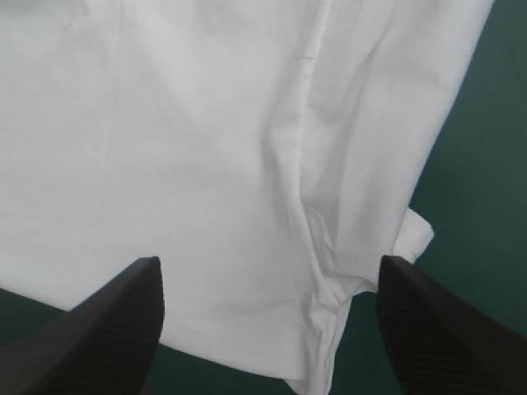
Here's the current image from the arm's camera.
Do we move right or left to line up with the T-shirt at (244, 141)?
Left
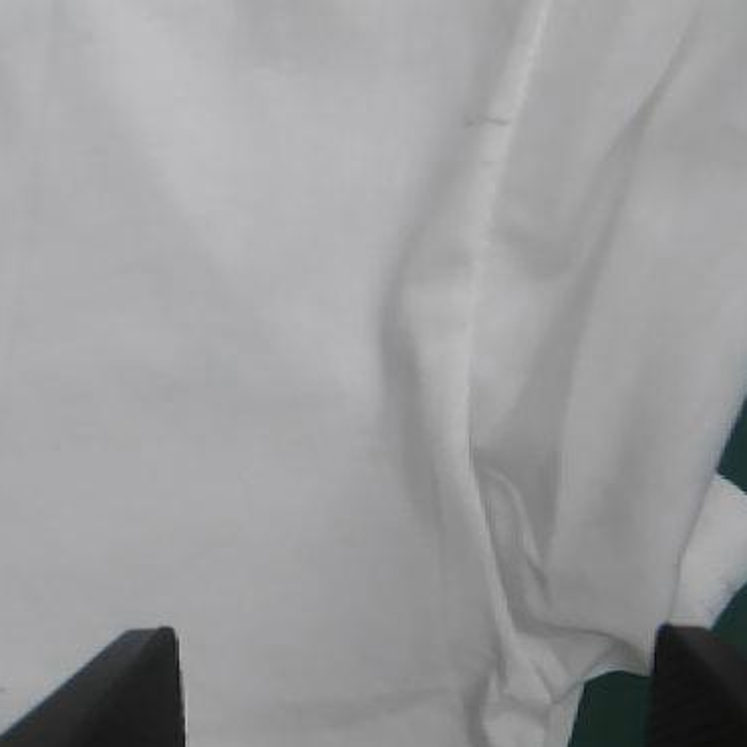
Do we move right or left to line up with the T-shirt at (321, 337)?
Left
